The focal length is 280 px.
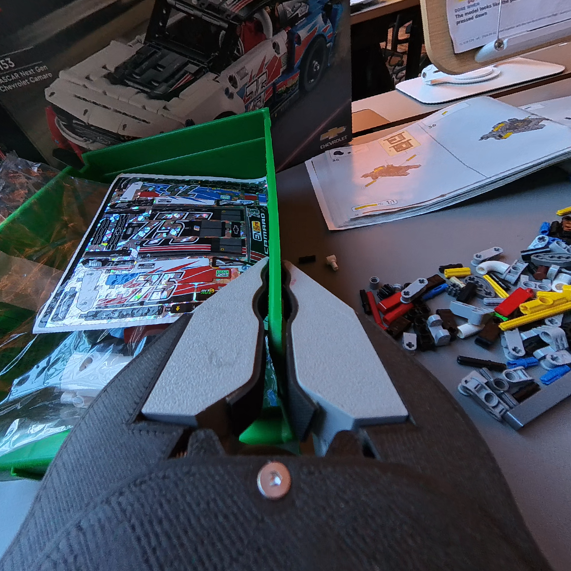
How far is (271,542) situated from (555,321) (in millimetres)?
217

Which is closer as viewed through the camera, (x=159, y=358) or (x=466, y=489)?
(x=466, y=489)

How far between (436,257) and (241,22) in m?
0.317

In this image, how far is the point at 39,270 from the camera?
0.204 metres

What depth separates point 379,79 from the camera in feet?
5.874

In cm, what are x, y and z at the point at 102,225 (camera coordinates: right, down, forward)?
(-15.8, -5.2, 23.2)

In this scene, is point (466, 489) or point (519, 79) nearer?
point (466, 489)

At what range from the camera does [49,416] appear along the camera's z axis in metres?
0.142

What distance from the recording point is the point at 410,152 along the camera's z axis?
36.1 cm

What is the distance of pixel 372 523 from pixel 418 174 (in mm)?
352

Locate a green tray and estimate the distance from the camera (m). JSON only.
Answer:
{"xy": [274, 209], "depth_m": 0.146}

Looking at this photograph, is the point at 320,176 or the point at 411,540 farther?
the point at 320,176

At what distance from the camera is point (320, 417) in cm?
6.9

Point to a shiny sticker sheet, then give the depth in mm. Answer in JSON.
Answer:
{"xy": [161, 252], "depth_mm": 216}

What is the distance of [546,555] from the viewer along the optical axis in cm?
11.7

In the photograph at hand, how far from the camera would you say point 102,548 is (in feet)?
0.134

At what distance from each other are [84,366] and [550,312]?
29.7 cm

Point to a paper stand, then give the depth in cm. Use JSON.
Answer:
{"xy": [482, 66], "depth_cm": 39.2}

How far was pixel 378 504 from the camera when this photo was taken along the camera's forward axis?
4.7 cm

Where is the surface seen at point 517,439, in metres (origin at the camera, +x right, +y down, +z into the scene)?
(0.119, 0.079, 0.145)

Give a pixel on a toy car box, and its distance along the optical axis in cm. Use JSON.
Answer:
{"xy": [161, 49], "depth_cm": 28.1}
